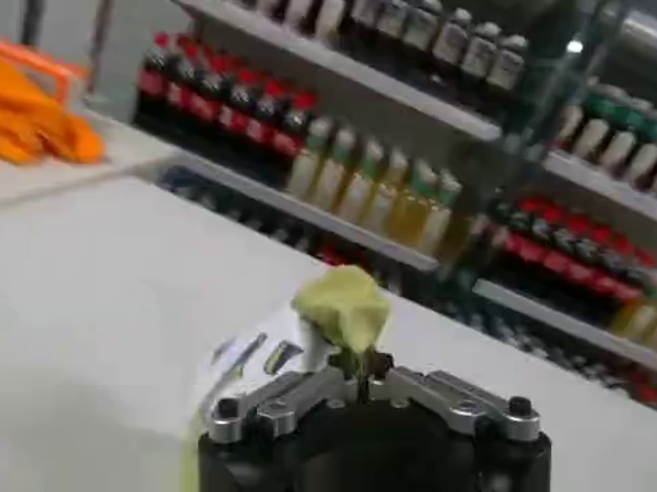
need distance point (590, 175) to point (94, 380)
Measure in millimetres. 1138 millimetres.
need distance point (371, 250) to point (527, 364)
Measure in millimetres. 756 millimetres.
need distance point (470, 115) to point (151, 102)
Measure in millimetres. 780 millimetres.
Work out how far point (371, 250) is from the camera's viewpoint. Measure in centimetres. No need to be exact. 135 centimetres.
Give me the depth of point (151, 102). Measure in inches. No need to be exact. 43 inches.
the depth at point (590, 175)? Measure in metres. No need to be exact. 1.06 metres.
